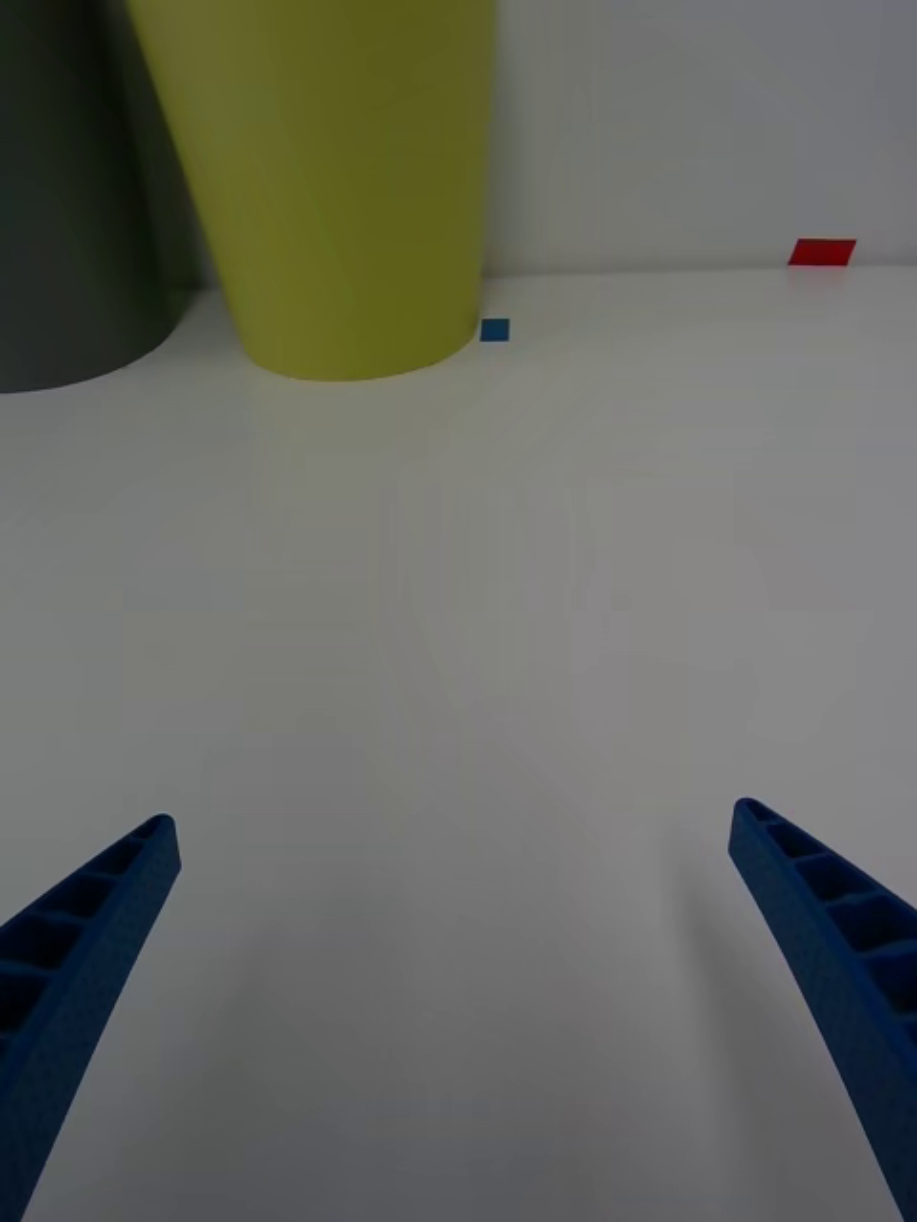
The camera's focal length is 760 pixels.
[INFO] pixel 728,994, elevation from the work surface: 0 mm
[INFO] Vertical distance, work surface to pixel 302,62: 157 mm
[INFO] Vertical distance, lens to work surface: 194 mm
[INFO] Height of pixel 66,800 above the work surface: 0 mm
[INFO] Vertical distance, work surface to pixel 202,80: 152 mm
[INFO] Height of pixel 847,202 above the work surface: 43 mm
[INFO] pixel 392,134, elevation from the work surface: 127 mm
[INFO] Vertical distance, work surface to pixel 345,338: 26 mm
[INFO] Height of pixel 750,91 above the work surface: 113 mm
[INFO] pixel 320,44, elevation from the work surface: 163 mm
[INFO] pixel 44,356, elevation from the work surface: 20 mm
